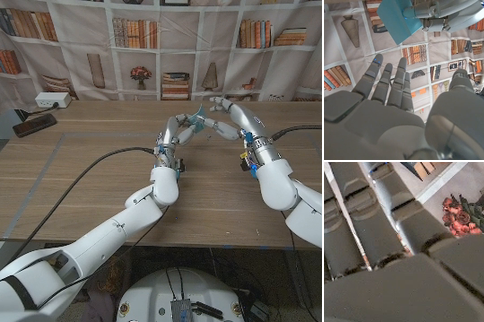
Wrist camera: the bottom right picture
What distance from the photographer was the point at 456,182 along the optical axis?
1.714 ft

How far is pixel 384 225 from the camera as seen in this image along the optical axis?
118mm

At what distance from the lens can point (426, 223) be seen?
0.404 feet

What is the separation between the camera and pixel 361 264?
115mm

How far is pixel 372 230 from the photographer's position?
0.381 feet

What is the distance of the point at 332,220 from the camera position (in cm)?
12.0

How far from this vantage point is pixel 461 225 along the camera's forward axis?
546 millimetres

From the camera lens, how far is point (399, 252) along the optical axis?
112 mm

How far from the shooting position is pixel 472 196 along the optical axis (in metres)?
0.530
